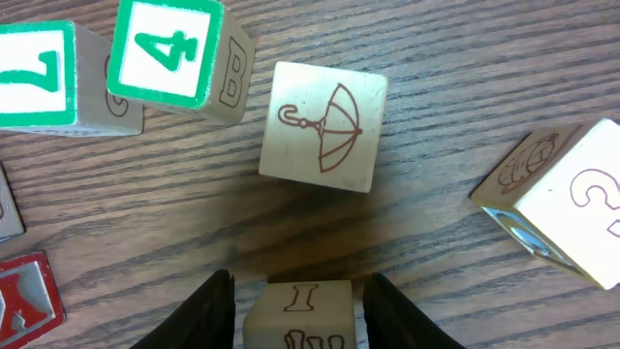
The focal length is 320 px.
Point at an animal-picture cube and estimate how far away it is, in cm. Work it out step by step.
Position in the image: (300, 315)
Endpoints: (247, 315), (353, 315)
Size in the image = 353 - 247 = 106 px
Physical size ~ 2.6 cm
Distance from the camera = focal length * physical size / size in the image = 320 * 2.6 / 106 = 7.8 cm
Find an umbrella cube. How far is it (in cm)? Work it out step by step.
Position in the image: (327, 101)
Endpoints: (314, 183), (333, 69)
Size in the image = sqrt((333 - 314)**2 + (183 - 69)**2) = 116 px
Physical size ~ 2.9 cm
Distance from the camera = focal length * physical size / size in the image = 320 * 2.9 / 116 = 8.0 cm
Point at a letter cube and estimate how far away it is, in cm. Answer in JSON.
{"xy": [549, 193], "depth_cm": 7.5}
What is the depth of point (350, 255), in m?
0.110
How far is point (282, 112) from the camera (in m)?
0.082
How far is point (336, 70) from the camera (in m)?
0.080
